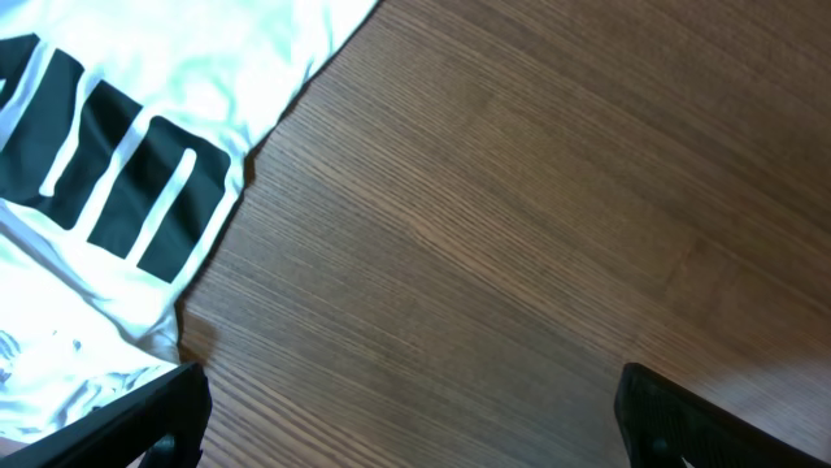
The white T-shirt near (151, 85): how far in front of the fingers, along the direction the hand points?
16.2cm
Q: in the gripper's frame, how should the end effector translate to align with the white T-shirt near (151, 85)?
Left: 14.0cm / up: 4.6cm
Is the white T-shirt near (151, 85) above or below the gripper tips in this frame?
Above
